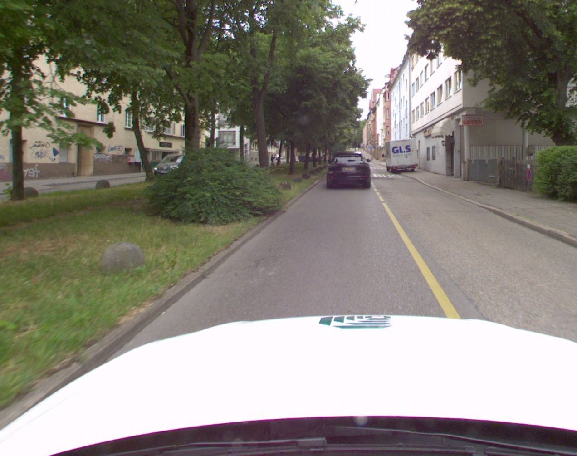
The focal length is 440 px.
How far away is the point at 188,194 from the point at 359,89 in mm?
20230

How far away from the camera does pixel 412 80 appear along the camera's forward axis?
4351 cm

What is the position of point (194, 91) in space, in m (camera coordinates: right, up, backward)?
(-1.96, 2.88, -9.41)

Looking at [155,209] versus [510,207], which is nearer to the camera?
[155,209]

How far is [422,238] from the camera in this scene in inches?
298

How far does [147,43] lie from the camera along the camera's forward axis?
7057 mm

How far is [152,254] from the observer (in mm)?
5982

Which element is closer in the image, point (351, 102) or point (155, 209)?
point (155, 209)

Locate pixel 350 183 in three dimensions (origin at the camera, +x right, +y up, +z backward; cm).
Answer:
(272, 184, -1838)

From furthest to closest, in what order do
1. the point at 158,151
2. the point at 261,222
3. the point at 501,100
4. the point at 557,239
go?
1. the point at 158,151
2. the point at 501,100
3. the point at 261,222
4. the point at 557,239

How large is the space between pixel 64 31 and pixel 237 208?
14.1 feet

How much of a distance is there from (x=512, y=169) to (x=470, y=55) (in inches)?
202

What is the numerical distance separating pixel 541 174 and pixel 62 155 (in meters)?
28.5

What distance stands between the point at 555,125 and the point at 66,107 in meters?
16.6

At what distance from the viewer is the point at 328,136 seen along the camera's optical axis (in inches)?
1407

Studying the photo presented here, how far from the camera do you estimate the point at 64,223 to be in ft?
27.1

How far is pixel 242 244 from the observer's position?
7.57 metres

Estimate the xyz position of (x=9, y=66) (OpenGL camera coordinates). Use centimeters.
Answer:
(-605, 355, -1017)

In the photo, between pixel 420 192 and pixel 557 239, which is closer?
pixel 557 239

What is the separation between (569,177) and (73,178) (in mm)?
29682

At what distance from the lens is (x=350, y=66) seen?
27718 mm

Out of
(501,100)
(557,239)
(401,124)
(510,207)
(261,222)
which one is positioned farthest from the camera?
(401,124)

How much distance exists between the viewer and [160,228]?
818cm
